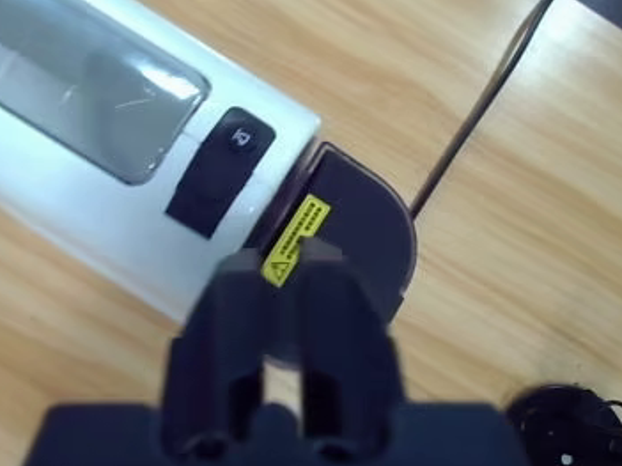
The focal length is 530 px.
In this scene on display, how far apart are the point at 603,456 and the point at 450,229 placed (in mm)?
207

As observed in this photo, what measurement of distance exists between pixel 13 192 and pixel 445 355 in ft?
1.082

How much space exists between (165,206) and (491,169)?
0.339 metres

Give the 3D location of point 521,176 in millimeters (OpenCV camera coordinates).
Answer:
(176, -47, 462)

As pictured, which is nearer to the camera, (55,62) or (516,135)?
(55,62)

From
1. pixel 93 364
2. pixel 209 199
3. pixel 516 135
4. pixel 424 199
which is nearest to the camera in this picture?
pixel 209 199

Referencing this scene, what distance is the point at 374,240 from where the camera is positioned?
25.0 centimetres

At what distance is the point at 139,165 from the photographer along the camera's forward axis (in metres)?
0.189

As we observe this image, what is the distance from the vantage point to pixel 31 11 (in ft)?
0.637

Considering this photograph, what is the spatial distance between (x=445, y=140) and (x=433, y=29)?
101mm

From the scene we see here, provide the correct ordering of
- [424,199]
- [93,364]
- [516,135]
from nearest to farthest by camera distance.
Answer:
[93,364]
[424,199]
[516,135]

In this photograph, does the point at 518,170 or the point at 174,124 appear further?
the point at 518,170

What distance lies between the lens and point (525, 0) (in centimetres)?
49.8

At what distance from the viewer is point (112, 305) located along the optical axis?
38.3 cm

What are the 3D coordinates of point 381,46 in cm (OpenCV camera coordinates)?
(5.9, -15.7, 46.9)

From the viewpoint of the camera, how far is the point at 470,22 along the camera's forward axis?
0.485m

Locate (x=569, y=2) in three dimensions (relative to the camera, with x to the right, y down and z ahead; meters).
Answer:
(0.230, -0.204, 0.506)

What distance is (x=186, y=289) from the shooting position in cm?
20.4

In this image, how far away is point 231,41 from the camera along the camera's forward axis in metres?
0.450

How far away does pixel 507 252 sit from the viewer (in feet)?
1.460

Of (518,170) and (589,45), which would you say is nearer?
(518,170)

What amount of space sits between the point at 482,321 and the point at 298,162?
273 mm

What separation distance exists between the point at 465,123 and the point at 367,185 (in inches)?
9.47
